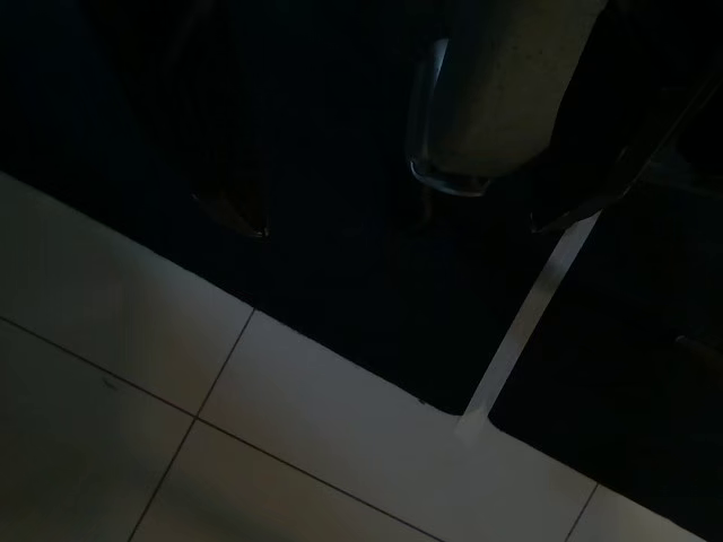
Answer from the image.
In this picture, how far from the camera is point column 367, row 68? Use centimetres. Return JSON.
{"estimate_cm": 53}

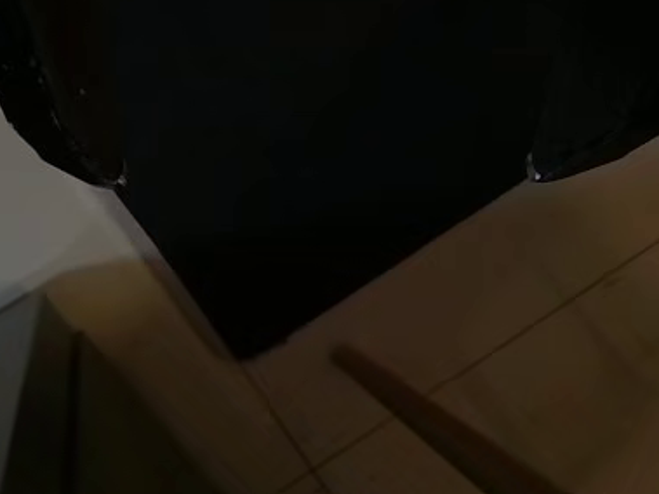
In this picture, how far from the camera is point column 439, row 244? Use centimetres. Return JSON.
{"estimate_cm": 73}

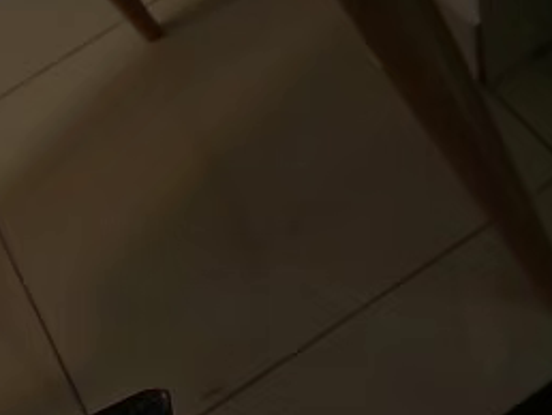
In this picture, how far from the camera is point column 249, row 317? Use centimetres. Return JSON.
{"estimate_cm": 84}

